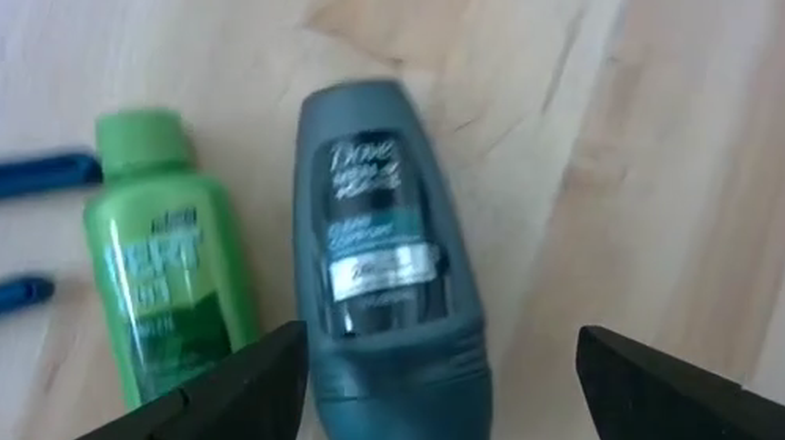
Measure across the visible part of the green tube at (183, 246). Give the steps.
Physical size ≈ 3.7 cm
Endpoints: (93, 268), (237, 233)
Apparent size = √((237 - 93)² + (268 - 233)²) = 148 px
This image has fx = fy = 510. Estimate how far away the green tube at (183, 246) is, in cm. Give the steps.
Depth = focal length × physical size / apparent size = 510 × 3.7 / 148 = 12.8 cm
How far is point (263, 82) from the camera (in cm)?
15.2
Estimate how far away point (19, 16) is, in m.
0.150
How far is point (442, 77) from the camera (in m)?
0.153
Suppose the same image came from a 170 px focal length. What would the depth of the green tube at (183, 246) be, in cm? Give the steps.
Depth = focal length × physical size / apparent size = 170 × 3.7 / 148 = 4.2 cm
